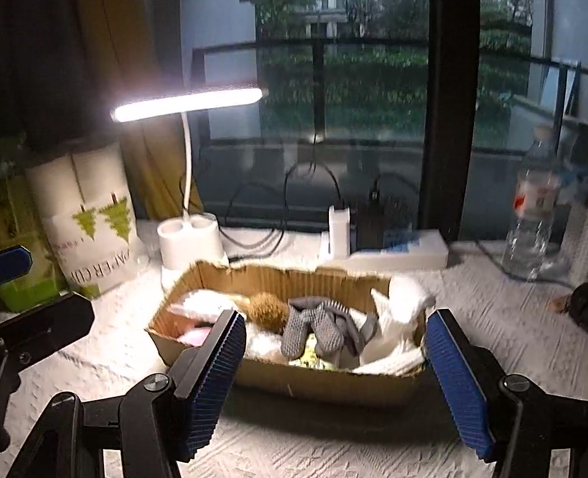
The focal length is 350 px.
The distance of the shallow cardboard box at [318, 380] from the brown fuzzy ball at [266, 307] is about ten centimetres.
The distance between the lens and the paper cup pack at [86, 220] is forty-one centimetres.
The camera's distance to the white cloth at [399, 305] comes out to thirty centimetres.
